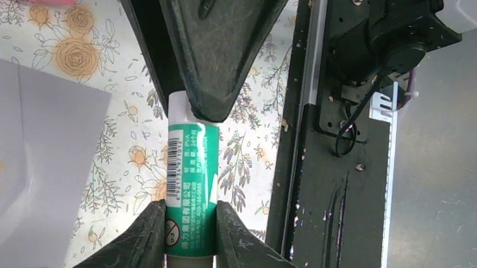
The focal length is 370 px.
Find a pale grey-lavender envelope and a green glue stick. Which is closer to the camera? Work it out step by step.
Pale grey-lavender envelope: pixel (4, 228), depth: about 33.2 cm
Green glue stick: pixel (192, 152), depth: about 13.3 cm
Compare the depths: 13.3 < 33.2
Answer: green glue stick
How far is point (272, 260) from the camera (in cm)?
8.7
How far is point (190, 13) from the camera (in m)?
0.12
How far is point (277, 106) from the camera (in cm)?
43.2
